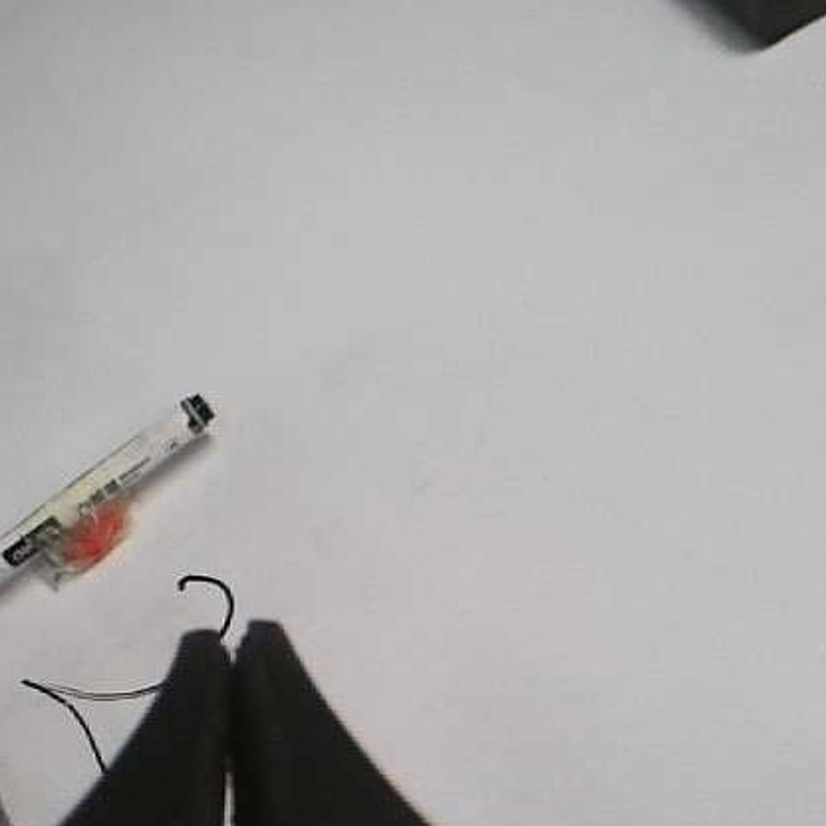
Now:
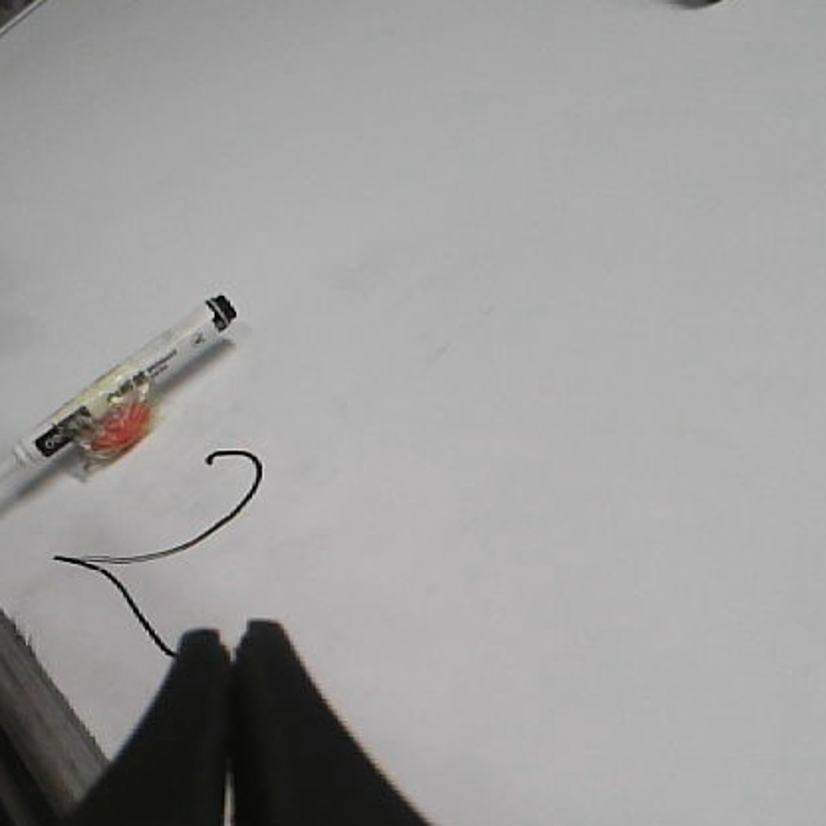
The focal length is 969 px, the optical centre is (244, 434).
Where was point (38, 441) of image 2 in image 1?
[6, 553]
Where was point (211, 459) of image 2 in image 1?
[183, 584]
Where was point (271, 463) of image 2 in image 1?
[243, 597]
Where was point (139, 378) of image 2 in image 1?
[111, 486]
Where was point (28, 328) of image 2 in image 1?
[7, 390]
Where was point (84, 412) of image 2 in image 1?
[52, 522]
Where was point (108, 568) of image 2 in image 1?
[75, 704]
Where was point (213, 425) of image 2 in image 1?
[187, 541]
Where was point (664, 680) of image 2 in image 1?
out of view
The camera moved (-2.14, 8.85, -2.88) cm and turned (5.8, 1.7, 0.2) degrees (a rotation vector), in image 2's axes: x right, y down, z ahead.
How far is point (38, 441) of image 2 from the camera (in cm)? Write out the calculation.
Match in image 1: (6, 553)
Lens distortion: small
Without the rotation = (6, 553) rotated by (-5.8, -1.7, -0.2) degrees = (-29, 656)
Shift in y = 656 - 441 = 215 px
Pixels from centre = 656 - 434 = 222 px
Depth = (focal length * move down - pixels from centre * move ahead) / shift = (969 * 8.85 - 222 * (-2.88)) / 215 = (8575.65 - (-639.36)) / 215 = 9215.01 / 215 = 42.9 cm
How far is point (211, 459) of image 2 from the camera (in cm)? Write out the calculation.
Match in image 1: (183, 584)
Lens distortion: small
Without the rotation = (183, 584) rotated by (-5.8, -1.7, -0.2) degrees = (153, 687)
Shift in y = 687 - 459 = 228 px
Pixels from centre = 687 - 434 = 253 px
Depth = (focal length * move down - pixels from centre * move ahead) / shift = (969 * 8.85 - 253 * (-2.88)) / 228 = (8575.65 - (-728.64)) / 228 = 9304.29 / 228 = 40.8 cm
